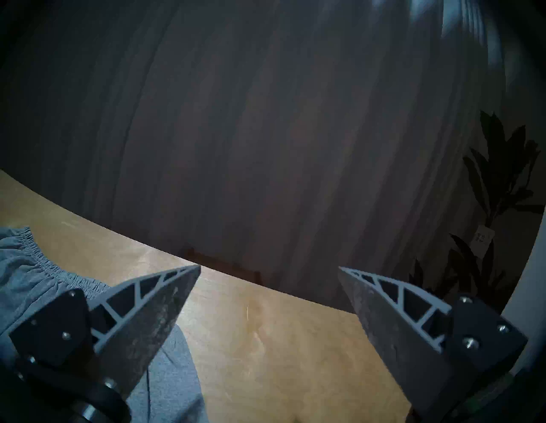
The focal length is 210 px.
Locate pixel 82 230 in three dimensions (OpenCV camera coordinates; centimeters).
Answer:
(-33.0, 3.5, 31.9)

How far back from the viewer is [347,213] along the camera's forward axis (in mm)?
966

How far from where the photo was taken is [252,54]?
0.852m

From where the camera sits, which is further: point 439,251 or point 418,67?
point 439,251

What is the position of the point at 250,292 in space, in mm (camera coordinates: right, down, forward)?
(-33, 138, 345)

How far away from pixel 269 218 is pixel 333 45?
33.39 inches

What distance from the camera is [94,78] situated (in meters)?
0.836

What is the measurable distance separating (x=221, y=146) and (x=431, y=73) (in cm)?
107.3

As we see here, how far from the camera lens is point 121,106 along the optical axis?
34.32 inches

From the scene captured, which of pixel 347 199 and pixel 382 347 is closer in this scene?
pixel 382 347

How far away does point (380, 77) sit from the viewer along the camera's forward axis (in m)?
0.837

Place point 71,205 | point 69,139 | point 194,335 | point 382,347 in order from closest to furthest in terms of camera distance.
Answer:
point 382,347 → point 194,335 → point 69,139 → point 71,205

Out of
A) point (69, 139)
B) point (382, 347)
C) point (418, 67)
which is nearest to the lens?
point (382, 347)

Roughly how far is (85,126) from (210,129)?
0.668 meters

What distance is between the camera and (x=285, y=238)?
1.016 m

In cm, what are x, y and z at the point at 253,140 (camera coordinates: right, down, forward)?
(-7.5, -31.8, 93.2)

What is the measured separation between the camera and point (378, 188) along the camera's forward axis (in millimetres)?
932

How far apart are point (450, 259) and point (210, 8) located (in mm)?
1510

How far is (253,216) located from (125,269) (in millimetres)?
734

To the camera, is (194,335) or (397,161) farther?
(397,161)

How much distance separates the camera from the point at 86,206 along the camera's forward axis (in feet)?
3.221

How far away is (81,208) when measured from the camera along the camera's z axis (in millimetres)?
986

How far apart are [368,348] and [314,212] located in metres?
0.707
